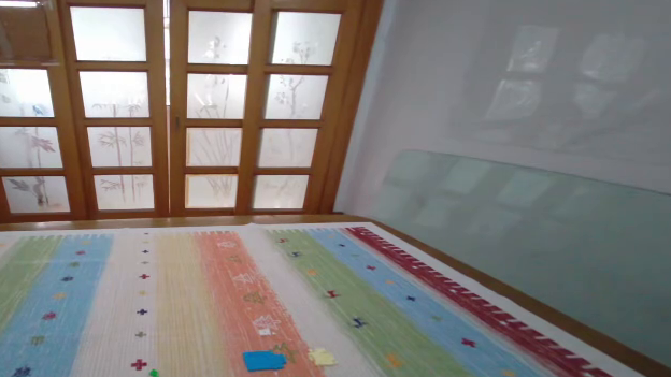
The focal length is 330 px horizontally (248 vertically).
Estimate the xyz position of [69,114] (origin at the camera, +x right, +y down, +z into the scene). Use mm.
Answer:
(-1579, -639, 1686)

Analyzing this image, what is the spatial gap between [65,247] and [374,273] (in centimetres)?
70.3

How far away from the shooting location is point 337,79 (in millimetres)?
2372

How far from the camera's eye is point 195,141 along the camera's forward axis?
6.980ft

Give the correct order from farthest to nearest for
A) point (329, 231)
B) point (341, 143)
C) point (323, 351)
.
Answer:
point (341, 143) → point (329, 231) → point (323, 351)

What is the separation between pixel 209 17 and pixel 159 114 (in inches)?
30.51

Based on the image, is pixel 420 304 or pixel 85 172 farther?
pixel 85 172

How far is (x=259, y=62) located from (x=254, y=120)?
1.490ft

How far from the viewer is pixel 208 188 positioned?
237.6 cm

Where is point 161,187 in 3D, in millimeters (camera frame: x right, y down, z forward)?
(-1206, -19, 2216)

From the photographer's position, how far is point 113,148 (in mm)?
1911

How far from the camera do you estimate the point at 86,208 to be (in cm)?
202.1

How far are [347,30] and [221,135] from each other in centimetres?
108.4

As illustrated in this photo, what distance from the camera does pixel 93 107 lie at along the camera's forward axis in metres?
1.745

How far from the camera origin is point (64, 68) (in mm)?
1548

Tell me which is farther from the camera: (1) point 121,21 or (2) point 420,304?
(1) point 121,21

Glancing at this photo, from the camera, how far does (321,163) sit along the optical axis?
2662 mm

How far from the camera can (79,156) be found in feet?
6.035

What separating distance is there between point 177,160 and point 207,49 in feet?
3.048

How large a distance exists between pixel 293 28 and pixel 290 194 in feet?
4.731

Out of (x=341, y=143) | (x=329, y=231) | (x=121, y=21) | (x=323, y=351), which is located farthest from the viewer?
(x=341, y=143)

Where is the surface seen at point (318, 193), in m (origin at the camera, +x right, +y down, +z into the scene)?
(-0.128, 0.052, 2.780)
